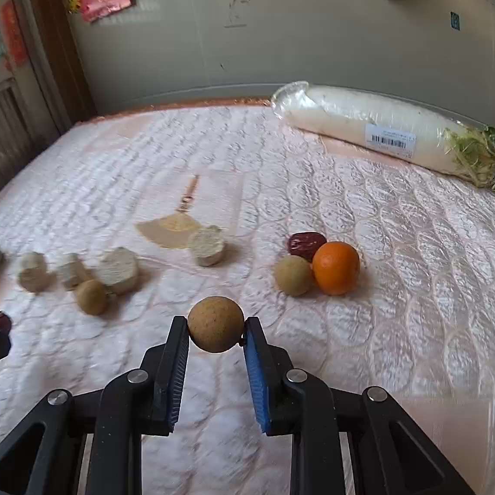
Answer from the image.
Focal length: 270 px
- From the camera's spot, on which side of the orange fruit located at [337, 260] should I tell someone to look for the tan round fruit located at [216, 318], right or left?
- Left.
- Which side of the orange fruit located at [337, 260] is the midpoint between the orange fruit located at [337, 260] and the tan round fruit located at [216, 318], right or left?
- Left.
